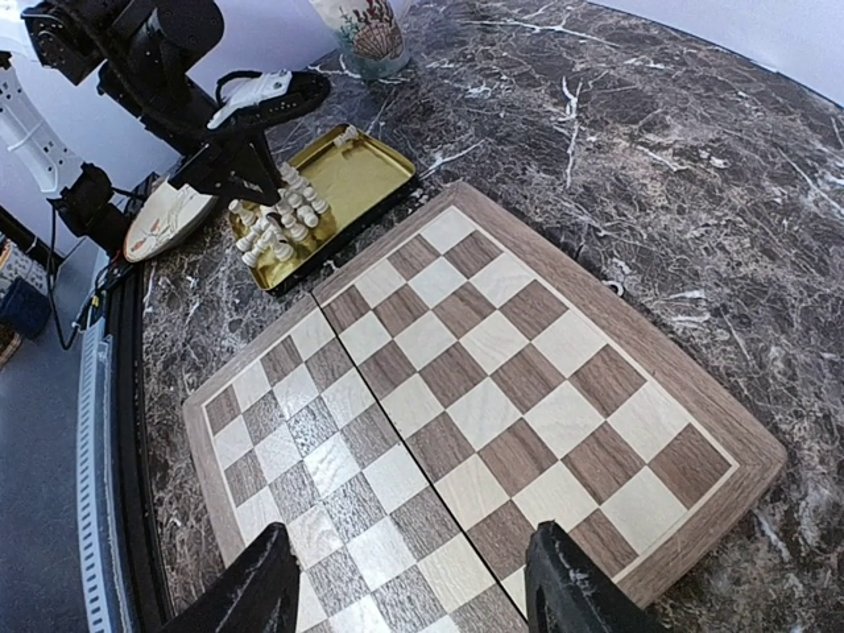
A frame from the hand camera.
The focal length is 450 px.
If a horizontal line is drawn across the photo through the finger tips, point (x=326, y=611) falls below it.
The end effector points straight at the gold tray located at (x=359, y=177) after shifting 5.2 cm to the left and 2.7 cm up.
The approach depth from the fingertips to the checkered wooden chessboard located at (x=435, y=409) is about 13.6 cm.
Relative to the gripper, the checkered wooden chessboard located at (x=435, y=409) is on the right.
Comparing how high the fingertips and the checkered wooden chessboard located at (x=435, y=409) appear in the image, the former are lower.
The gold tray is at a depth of 43.0 cm.
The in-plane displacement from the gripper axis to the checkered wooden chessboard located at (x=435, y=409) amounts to 1.3 cm to the right and 6.3 cm down.
